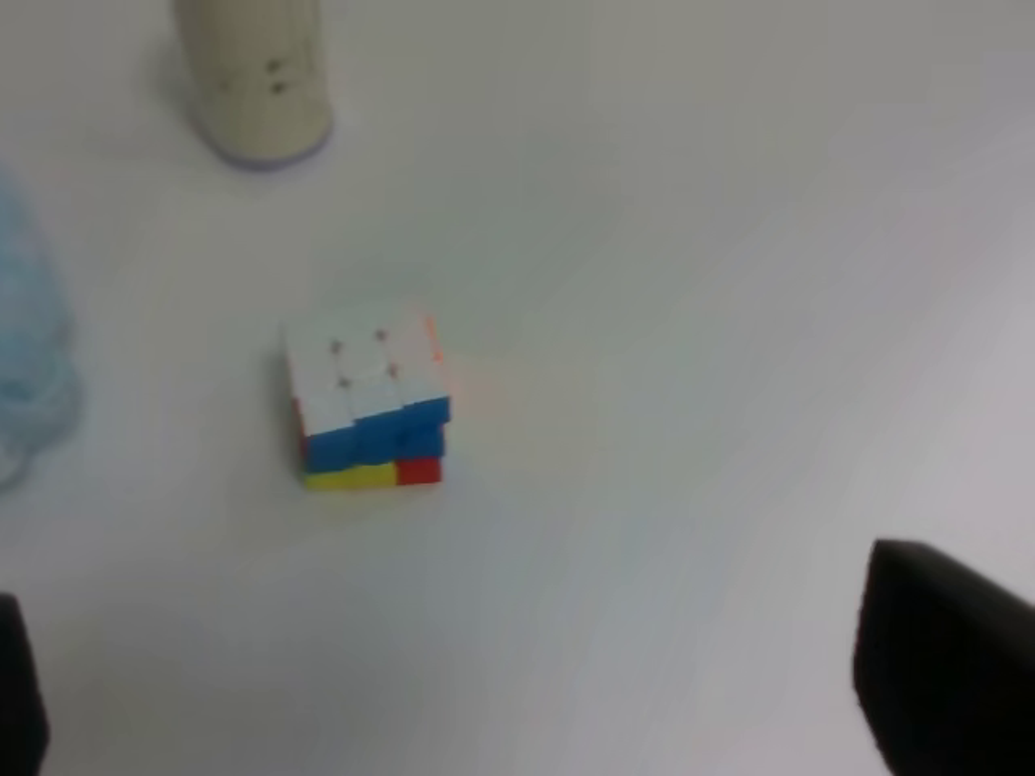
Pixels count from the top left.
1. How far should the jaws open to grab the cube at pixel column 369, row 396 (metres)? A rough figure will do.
0.06 metres
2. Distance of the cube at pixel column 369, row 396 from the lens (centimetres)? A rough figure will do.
41 centimetres
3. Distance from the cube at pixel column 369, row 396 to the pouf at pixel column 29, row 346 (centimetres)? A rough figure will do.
16 centimetres
